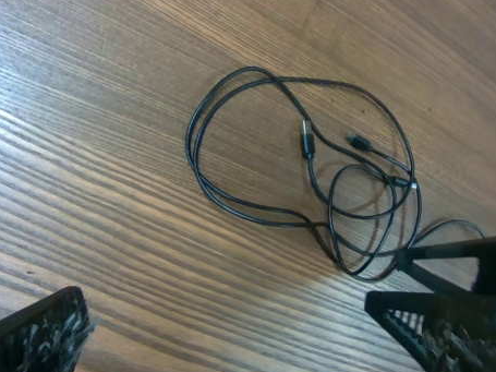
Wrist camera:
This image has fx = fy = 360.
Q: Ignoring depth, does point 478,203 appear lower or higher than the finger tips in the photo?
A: higher
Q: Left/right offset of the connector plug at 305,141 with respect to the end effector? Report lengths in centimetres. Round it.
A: right by 4 centimetres
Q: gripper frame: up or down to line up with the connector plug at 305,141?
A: down
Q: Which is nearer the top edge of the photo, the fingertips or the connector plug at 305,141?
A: the connector plug at 305,141
